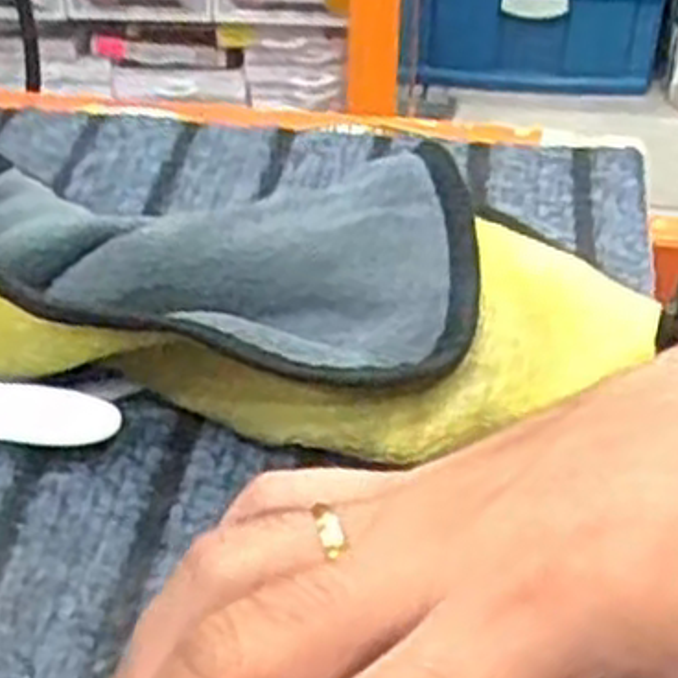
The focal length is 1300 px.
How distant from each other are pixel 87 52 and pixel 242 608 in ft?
2.803

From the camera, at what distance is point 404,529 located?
242mm

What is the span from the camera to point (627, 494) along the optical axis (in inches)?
9.32

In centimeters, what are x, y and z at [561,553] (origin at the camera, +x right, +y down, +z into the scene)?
(3.9, 3.7, 22.6)

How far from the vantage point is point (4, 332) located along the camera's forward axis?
0.329 metres

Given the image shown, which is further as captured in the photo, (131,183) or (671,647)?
(131,183)

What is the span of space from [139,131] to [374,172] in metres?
0.139

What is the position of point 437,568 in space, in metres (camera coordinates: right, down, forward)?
(0.018, 0.041, 0.230)

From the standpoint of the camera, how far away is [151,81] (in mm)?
1040

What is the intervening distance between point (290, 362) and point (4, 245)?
0.301 ft

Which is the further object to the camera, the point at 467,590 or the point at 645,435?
the point at 645,435

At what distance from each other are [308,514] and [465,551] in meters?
0.039

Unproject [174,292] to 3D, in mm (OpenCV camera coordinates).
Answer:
(-43, -12, 340)

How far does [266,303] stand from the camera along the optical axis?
0.339m

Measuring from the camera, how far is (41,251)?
347 millimetres

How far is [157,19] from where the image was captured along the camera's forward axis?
3.203 ft

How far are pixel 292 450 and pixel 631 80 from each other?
213.2 cm

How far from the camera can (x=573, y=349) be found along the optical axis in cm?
34.0

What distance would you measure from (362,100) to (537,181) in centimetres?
60.5

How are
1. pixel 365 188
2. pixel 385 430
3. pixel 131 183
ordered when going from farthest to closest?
1. pixel 131 183
2. pixel 365 188
3. pixel 385 430

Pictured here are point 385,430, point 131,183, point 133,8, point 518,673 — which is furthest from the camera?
point 133,8

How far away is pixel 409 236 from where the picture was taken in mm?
351

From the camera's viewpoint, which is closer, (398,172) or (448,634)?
(448,634)
